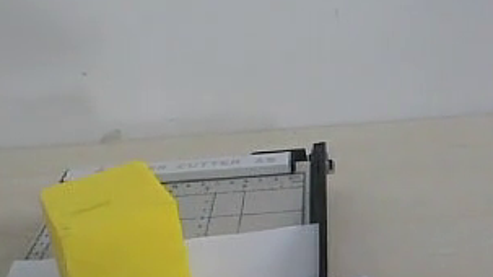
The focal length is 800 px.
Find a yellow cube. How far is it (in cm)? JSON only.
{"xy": [116, 230], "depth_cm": 39.9}
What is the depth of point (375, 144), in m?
0.65
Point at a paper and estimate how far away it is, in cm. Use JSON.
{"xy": [249, 274], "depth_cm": 44.4}
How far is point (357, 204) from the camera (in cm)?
56.8
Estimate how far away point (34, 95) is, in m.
0.71
